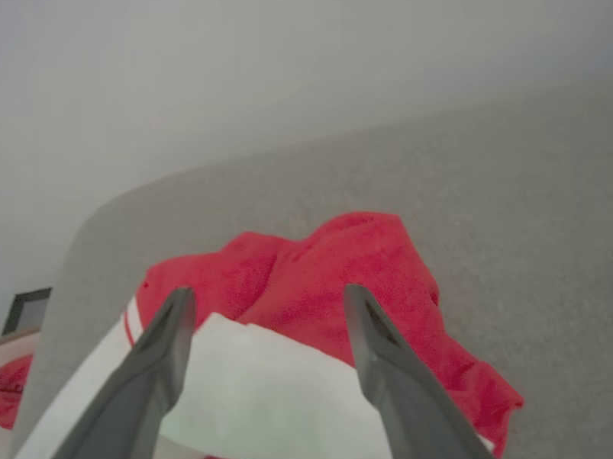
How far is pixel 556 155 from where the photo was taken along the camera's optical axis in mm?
330

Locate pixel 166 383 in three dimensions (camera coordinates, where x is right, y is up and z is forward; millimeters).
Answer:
(-29, -32, 76)

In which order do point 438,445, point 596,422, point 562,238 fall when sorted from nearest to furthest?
point 438,445
point 596,422
point 562,238

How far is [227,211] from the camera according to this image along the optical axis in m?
0.349

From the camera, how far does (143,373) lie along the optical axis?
0.071 meters

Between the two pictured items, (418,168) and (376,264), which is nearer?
(376,264)

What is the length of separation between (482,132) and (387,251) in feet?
0.731

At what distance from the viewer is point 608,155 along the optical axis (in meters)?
0.319

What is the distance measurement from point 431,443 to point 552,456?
175mm

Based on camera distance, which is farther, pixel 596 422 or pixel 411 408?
pixel 596 422

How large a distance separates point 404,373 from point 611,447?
0.186 m

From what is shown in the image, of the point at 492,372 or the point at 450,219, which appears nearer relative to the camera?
the point at 492,372

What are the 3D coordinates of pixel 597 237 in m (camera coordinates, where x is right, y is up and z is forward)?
(0.194, -0.005, 0.262)

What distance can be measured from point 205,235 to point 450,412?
28.9cm

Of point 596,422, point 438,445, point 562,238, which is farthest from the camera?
point 562,238

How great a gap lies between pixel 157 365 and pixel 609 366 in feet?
0.783

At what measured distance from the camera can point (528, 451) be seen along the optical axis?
189mm

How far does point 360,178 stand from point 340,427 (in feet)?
0.768

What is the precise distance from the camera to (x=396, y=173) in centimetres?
34.4

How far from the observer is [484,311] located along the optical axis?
23.9 centimetres

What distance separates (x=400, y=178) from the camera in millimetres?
337

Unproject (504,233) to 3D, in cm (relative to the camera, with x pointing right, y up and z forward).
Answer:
(13.9, -0.3, 27.6)

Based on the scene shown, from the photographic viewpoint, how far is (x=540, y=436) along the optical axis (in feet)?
0.630
